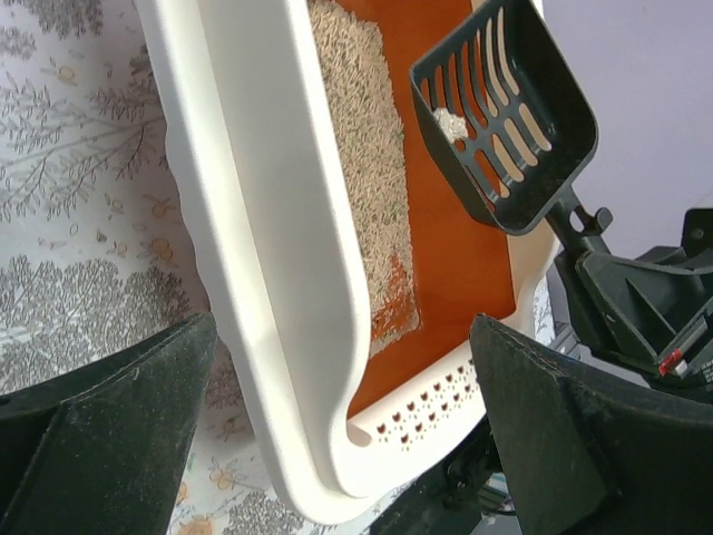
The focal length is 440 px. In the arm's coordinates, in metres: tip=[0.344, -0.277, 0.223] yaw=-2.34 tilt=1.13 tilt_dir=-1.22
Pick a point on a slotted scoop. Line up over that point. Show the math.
Slotted scoop: at (498, 73)
Where the gripper would land: (147, 311)
Offset right in the image ≈ 0.127 m
Offset up in the image ≈ 0.141 m
Image right, in the arm's axes = (cos(yaw), sin(yaw)) = (cos(-2.34), sin(-2.34)) = (-0.696, -0.718)
Image up, in the arm's axes = (-sin(yaw), cos(yaw)) = (0.718, -0.696)
Move = offset right × image right + offset up × image up = 0.127 × (-0.696, -0.718) + 0.141 × (0.718, -0.696) = (0.013, -0.189) m
New position = tip + move = (0.344, -0.277) + (0.013, -0.189) = (0.357, -0.466) m
Distance to move = √(0.013² + (-0.189)²) = 0.189 m
Lined up before the move (within 0.02 m)? 0.189 ≥ 0.02, so no
